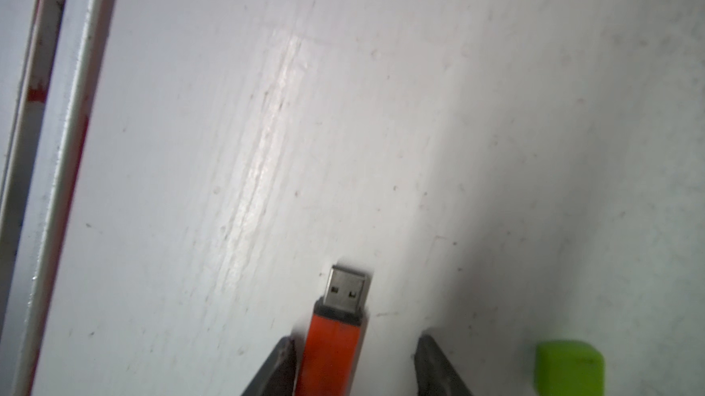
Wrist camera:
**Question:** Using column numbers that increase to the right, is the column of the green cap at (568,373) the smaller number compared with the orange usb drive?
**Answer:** no

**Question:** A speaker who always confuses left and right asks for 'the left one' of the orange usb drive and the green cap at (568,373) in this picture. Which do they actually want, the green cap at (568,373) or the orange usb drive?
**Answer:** the green cap

